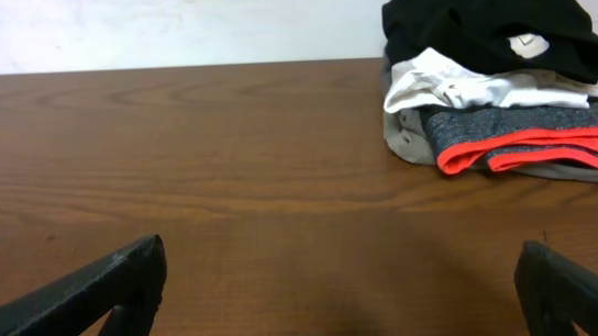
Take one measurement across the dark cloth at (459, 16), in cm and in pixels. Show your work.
Real size ≈ 23.0 cm
Endpoints: (382, 9), (591, 28)
Size in the image = √((591 − 382)² + (28 − 9)²) = 210 px
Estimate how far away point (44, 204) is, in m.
0.338
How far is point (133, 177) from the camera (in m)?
0.365
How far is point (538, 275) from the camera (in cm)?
8.6
